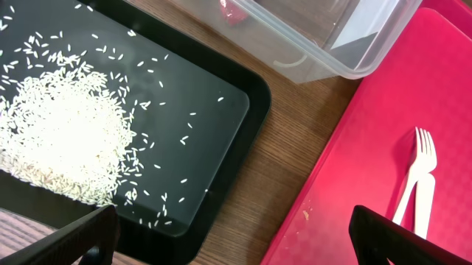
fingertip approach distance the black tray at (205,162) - 5.3 in
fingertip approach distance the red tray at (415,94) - 8.0 in
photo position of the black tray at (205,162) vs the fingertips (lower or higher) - higher
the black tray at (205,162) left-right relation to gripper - left
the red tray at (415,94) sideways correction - 8.4 in to the right
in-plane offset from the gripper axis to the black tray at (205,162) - 1.2 in to the left and 2.4 in down
